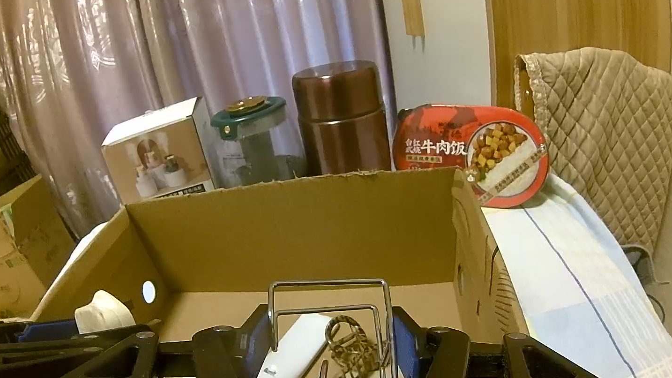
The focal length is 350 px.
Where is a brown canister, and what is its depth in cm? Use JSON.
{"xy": [337, 96], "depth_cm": 38.5}
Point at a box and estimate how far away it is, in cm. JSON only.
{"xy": [155, 154], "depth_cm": 38.8}
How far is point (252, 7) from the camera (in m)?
1.05
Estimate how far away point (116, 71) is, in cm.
112.2
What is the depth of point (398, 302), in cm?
33.0
